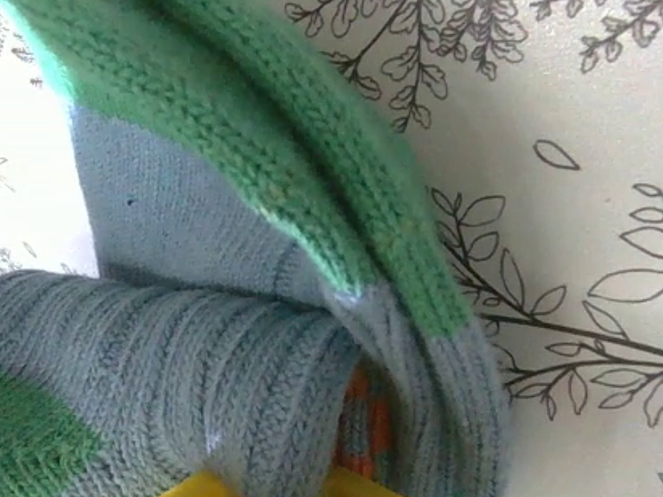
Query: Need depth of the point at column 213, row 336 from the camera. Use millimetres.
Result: Around 83mm.
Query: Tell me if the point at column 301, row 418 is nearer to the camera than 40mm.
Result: nope
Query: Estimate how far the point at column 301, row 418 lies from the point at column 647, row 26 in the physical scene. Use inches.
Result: Approximately 2.2in.
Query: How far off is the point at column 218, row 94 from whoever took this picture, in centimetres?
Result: About 7.6cm from the camera.
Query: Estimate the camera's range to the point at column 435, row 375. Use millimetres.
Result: The depth is 82mm.
